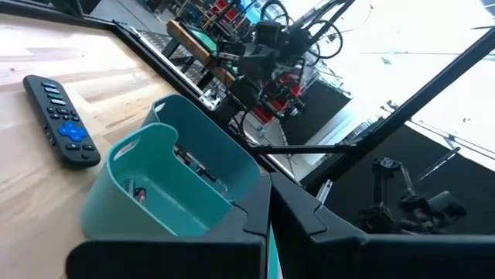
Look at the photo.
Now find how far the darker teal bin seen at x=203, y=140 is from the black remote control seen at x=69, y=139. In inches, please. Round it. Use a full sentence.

The darker teal bin seen at x=203, y=140 lies at a distance from the black remote control seen at x=69, y=139 of about 9 in.

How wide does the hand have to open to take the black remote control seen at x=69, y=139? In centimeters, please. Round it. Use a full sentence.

A grasp on the black remote control seen at x=69, y=139 requires a jaw opening of about 4 cm.

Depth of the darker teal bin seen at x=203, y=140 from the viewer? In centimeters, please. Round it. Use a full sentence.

The camera sees the darker teal bin seen at x=203, y=140 at a depth of 47 cm.

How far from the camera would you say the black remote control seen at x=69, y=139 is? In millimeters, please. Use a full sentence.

The camera is separated from the black remote control seen at x=69, y=139 by 275 mm.

